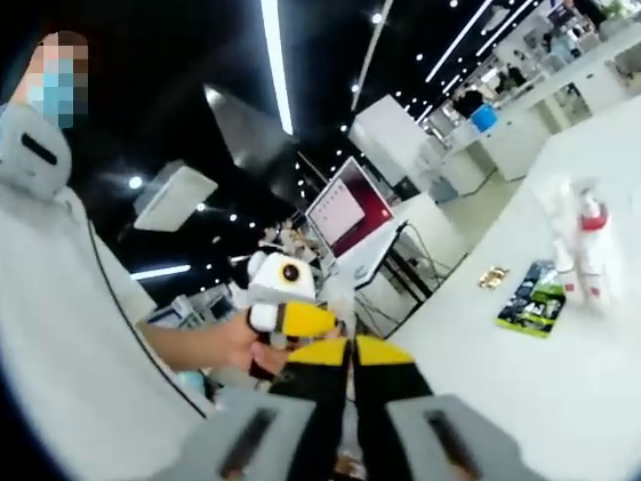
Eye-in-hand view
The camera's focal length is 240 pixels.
depth order the spot at pixel 178,223 vs the spot at pixel 382,81 - farther	The spot at pixel 382,81
further back: the spot at pixel 342,265 or the spot at pixel 321,113	The spot at pixel 321,113
the spot at pixel 378,115/the spot at pixel 375,312 closer to camera	The spot at pixel 375,312
the spot at pixel 392,163 distance from viewpoint	15.3 feet
